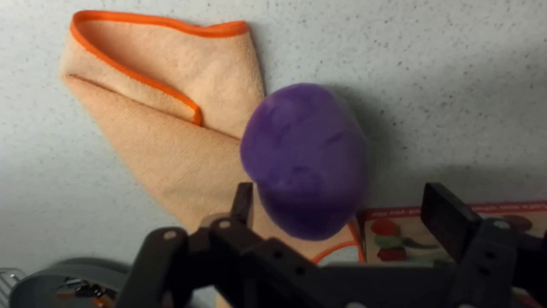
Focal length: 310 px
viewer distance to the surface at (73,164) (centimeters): 27
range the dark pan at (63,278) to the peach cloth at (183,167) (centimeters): 20
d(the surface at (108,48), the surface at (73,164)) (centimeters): 13
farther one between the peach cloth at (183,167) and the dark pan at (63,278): dark pan
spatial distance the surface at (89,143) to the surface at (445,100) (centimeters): 26
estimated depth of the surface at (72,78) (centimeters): 19
